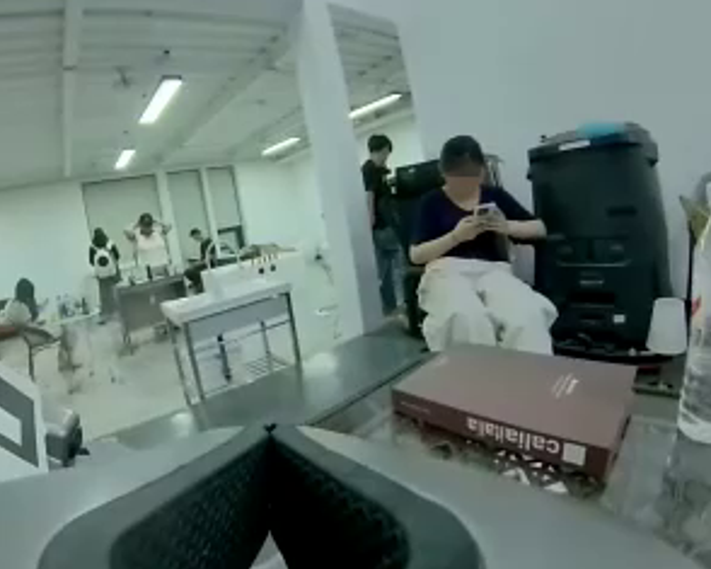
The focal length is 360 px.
Prompt: Now find how far the surface at (218, 124) is from the surface at (56, 260).
Response: Approximately 3.16 meters.

Prompt: From this vantage point, how far off is the surface at (160, 437)?
Response: It's 1.50 meters away.

Prompt: Which is farther from the spot the photo was taken from, the surface at (56, 260) or the surface at (245, 410)?
Response: The surface at (56, 260) is the more distant one.

Prompt: How far away does the surface at (373, 289) sit from the point where this was shot?
Response: Roughly 2.54 meters from the viewpoint.

Prompt: distance from camera to the surface at (235, 56)?
Response: Estimated at 2.99 meters.

Prompt: Estimate depth: the surface at (146, 90).
Response: Maybe 3.06 meters.

Prompt: How far back from the lens is the surface at (218, 124)?
Response: That's 4.10 meters.

Prompt: What's the length of the vector from the surface at (160, 437) to the surface at (146, 90)?
Response: I get 3.40 meters.

